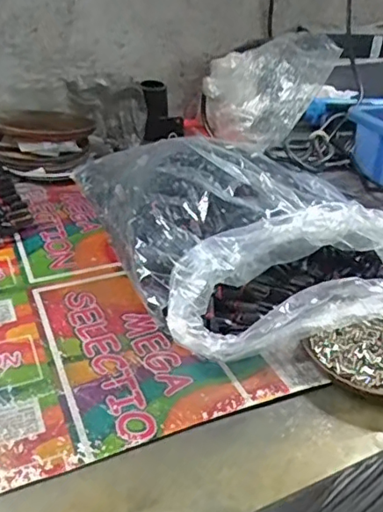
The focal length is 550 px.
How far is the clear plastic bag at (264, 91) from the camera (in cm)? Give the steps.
Edges: (202, 80), (327, 80)
Physical size ≈ 15.7 cm
Size in the image = 327 − 202 = 125 px
Depth = focal length × physical size / size in the image = 550 × 15.7 / 125 = 69.1 cm
